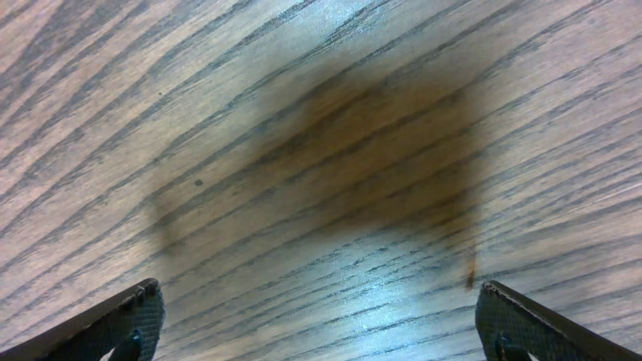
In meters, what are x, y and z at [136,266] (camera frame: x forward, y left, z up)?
(0.113, 0.063, -0.030)

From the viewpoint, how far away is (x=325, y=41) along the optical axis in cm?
8.6

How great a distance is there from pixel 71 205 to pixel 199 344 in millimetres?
66

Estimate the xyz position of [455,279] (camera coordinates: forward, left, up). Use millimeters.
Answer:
(103, -44, -32)

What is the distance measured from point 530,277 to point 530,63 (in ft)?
0.209

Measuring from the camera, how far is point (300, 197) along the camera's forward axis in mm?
100

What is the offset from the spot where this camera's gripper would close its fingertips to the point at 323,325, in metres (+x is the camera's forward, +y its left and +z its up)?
(0.017, -0.002, -0.016)

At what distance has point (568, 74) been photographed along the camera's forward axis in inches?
3.28

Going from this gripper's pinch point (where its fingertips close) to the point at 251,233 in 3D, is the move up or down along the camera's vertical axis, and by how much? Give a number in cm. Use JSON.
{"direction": "up", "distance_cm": 1.8}

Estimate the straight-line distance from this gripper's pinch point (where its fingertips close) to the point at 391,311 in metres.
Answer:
0.030

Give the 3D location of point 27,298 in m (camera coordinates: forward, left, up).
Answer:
(0.121, 0.109, -0.045)

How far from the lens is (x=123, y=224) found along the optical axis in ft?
0.355

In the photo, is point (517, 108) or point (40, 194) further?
point (40, 194)

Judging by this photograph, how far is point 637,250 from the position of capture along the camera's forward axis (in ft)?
0.311

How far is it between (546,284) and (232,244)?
0.100 metres

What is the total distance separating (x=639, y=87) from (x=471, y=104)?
0.041 metres

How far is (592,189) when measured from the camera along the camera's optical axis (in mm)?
91

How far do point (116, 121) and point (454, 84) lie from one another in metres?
0.099

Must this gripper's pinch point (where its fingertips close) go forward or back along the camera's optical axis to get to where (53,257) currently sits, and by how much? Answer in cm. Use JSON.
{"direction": "forward", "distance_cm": 2.0}

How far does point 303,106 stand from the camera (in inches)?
3.61

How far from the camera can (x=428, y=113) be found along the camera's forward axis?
0.089 metres

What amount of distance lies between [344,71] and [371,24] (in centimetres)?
1.4

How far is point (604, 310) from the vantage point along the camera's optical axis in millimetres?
101
